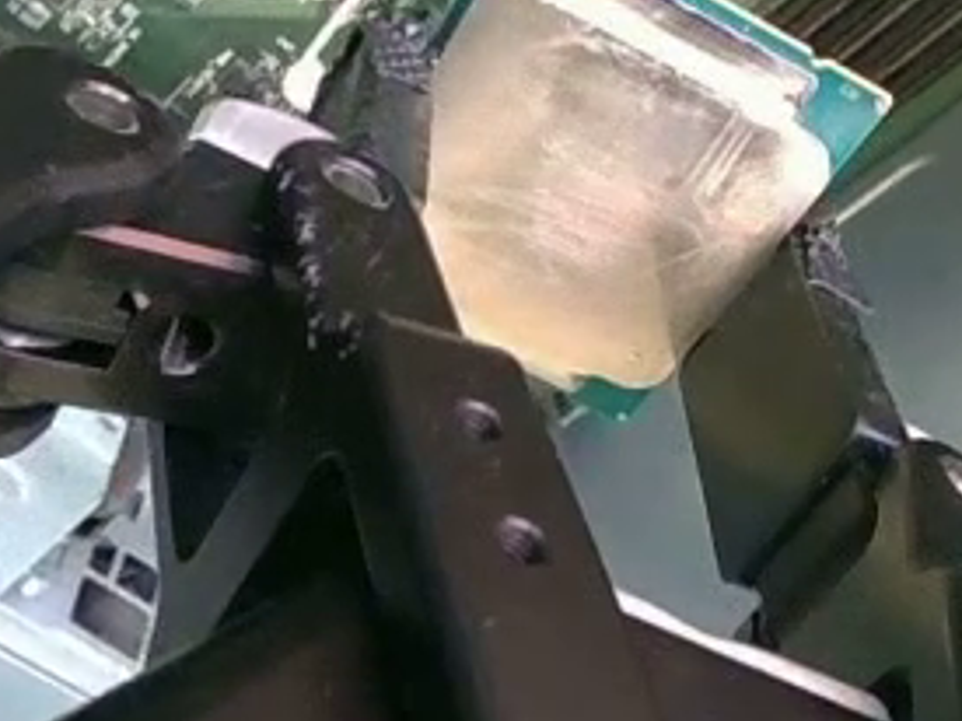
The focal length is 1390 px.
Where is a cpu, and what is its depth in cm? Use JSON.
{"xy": [589, 134], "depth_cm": 14.2}
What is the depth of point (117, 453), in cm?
27.4
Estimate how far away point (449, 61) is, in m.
0.138
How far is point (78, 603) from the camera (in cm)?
31.4
